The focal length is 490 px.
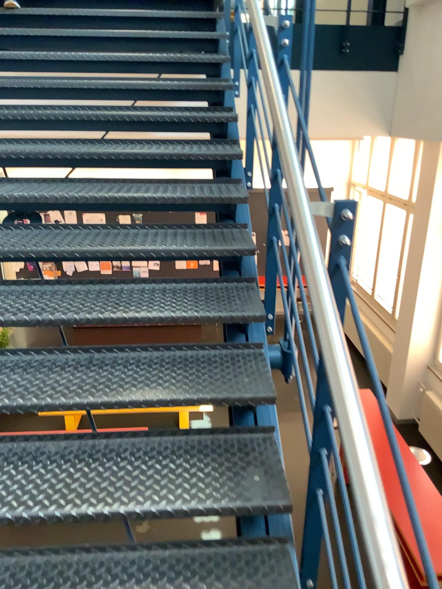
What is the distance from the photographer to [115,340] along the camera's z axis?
5.95ft

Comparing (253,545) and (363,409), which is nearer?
(363,409)

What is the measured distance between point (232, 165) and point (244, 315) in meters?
1.03

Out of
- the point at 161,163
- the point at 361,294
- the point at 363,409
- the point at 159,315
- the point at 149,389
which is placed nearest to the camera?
the point at 363,409

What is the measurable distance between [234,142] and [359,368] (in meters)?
2.00

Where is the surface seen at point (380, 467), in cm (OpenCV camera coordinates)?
(23, 25, 69)

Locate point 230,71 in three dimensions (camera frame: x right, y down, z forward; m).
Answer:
(0.06, -1.38, 3.11)

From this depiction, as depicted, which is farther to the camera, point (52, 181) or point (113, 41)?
point (113, 41)

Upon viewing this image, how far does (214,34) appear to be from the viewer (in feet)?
11.3

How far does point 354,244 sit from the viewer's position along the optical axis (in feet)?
3.92

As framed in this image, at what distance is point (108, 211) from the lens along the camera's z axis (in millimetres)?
2232

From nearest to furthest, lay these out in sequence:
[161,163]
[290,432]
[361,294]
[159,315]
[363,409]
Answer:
[363,409] < [361,294] < [290,432] < [159,315] < [161,163]

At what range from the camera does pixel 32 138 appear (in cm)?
263

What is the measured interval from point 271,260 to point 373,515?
4.34 ft

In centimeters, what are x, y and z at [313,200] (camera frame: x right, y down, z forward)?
(25, -23, 129)

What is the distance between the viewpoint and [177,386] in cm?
165

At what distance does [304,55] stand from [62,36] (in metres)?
2.45

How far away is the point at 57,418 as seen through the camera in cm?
160

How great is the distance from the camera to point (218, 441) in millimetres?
1635

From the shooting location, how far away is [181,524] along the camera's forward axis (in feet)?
4.47

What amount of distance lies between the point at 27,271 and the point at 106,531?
3.65 feet

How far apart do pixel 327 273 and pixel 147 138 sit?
6.02 feet

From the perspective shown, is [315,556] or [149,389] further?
[149,389]
